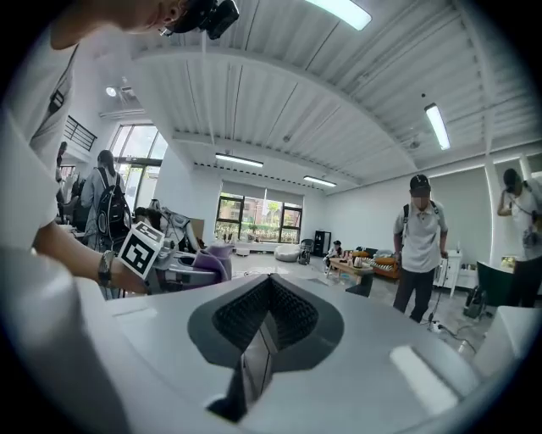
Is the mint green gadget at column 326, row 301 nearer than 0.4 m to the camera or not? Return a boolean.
There isn't a mint green gadget in this view.
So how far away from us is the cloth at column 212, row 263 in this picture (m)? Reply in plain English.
In camera coordinates, the cloth at column 212, row 263 has a depth of 0.23 m.
